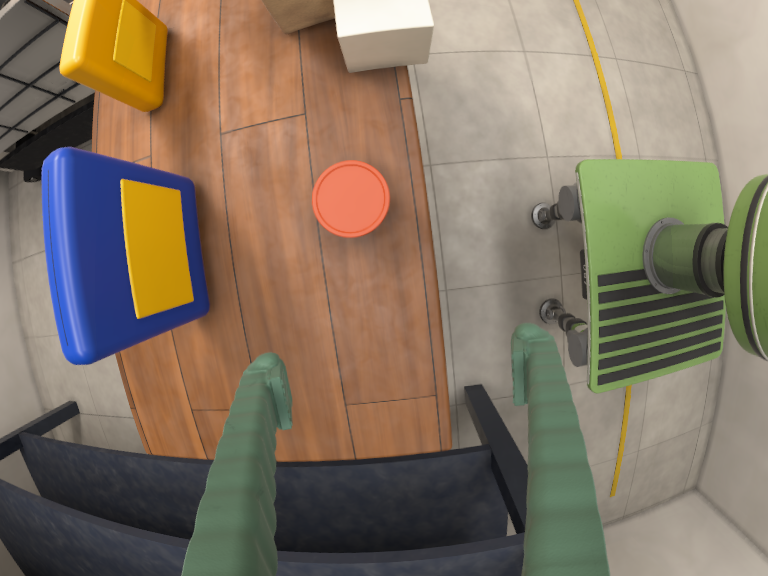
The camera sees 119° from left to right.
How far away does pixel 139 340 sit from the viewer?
0.351m

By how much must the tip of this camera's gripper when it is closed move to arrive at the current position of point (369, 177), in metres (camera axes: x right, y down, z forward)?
(-0.027, -0.184, 0.199)

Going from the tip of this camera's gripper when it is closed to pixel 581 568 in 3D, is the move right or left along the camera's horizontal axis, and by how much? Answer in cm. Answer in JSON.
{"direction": "right", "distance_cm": 2.9}

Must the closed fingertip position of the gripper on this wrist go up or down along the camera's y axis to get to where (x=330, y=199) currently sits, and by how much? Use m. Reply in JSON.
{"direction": "up", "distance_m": 0.158}

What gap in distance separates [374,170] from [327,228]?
89 millimetres

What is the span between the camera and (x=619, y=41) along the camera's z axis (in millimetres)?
1134

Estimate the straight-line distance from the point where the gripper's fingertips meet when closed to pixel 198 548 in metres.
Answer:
0.172

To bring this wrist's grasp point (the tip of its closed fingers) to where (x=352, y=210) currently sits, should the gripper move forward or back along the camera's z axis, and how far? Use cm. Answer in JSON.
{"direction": "forward", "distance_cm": 20.4}

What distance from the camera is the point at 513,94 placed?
119.9 cm

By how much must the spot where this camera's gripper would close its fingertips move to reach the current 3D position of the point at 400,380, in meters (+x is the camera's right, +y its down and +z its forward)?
(0.015, 0.086, 0.310)

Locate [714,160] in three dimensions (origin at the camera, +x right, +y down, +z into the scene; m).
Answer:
(1.571, -0.606, 1.175)

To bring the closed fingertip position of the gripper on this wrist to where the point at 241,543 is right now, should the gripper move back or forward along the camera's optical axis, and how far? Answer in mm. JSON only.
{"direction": "back", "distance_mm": 158}

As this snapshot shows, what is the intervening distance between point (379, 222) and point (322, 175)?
0.090 m

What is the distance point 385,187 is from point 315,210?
0.088 meters

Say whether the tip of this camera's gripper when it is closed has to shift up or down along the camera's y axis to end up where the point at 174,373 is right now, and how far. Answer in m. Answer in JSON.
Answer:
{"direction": "down", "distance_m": 0.096}

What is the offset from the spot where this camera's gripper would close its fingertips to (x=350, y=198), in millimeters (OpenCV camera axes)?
(-50, -159, 203)

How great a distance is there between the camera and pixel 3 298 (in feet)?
4.231

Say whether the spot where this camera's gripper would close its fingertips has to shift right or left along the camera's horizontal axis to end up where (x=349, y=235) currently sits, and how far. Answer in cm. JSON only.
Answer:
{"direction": "left", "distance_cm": 5.1}

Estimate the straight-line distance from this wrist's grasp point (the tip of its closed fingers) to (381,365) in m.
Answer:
0.315

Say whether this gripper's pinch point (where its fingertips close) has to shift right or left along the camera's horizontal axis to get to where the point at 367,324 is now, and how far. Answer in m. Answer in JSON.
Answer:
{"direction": "left", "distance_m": 0.033}
